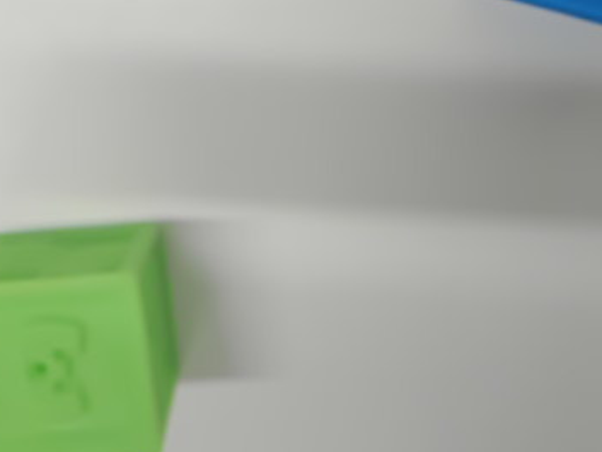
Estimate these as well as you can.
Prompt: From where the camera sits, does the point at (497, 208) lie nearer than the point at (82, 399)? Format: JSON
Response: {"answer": false}

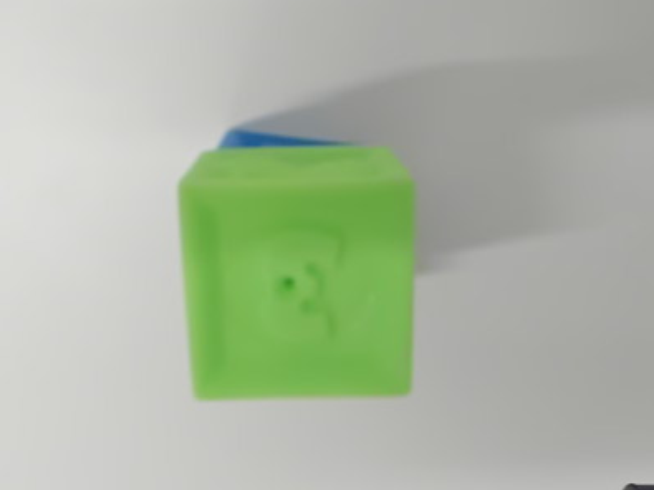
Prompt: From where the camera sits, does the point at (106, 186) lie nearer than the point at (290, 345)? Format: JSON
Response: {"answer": false}

